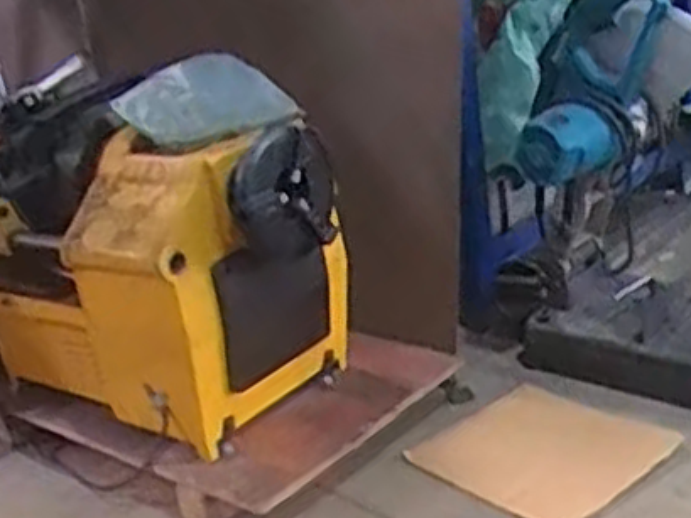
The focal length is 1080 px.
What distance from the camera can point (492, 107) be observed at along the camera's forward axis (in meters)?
1.888

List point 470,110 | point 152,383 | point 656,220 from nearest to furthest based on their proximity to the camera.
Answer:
point 152,383 < point 470,110 < point 656,220

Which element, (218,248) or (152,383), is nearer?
(218,248)

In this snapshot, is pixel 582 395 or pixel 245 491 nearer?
pixel 245 491

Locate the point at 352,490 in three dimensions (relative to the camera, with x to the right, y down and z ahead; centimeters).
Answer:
(0.9, 30.2, 141.8)

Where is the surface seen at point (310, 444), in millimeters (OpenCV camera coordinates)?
(-46, 244, 1431)

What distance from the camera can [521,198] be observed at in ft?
6.195

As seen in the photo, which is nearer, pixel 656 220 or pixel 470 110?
pixel 470 110

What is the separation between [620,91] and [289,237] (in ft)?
1.859

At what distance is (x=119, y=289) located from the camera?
4.560 feet

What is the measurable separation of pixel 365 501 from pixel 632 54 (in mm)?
751

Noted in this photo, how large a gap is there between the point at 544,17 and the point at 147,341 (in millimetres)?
960

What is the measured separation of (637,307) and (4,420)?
3.177 feet

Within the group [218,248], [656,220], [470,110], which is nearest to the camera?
[218,248]

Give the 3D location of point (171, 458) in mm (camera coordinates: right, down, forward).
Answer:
(-224, 258, 1425)

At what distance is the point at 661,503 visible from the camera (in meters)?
1.316

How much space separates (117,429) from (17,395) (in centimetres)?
18.3

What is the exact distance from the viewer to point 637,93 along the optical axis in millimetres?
1604

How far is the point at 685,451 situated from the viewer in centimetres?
140.4

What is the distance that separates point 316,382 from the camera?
1540 millimetres

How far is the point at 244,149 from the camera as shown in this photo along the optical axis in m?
1.356

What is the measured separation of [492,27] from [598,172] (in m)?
0.341

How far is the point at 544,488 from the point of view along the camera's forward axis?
1375mm
